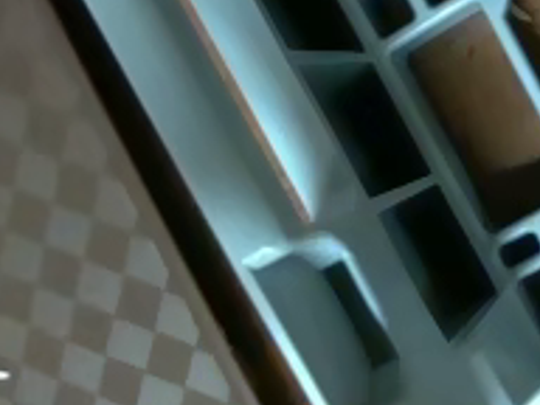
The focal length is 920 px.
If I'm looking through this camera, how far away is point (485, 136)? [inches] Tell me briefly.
From where the picture was taken, point (485, 136) is about 9 in away.

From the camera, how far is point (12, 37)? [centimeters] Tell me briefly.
The camera is separated from point (12, 37) by 27 cm.

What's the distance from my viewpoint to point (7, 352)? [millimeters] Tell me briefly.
The camera sees point (7, 352) at a depth of 282 mm.

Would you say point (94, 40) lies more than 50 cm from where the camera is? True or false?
False.

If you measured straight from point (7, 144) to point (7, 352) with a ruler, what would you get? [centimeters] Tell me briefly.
The straight-line distance between point (7, 144) and point (7, 352) is 6 cm.

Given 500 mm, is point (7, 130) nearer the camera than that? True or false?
True.

